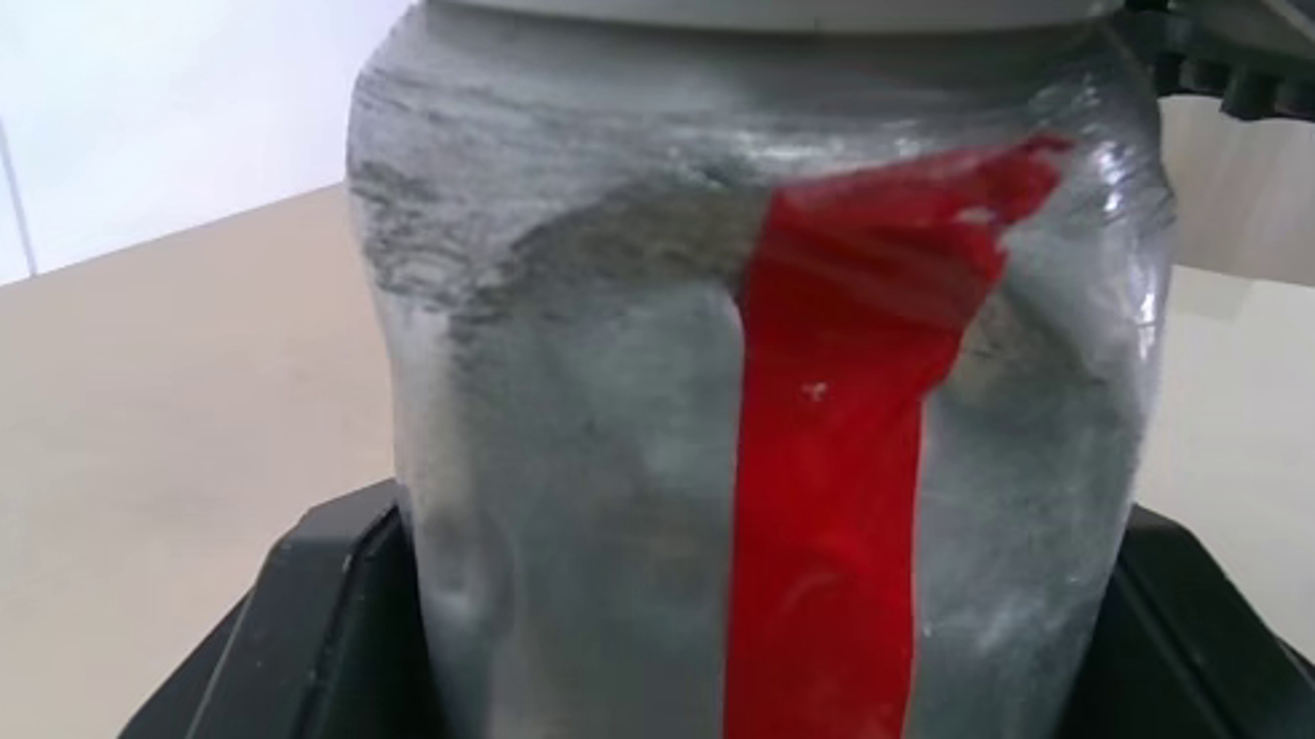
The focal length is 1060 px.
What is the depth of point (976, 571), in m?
0.063
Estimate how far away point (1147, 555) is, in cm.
7.4
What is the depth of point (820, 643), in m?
0.063
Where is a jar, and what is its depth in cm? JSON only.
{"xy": [628, 606], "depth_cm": 6.3}
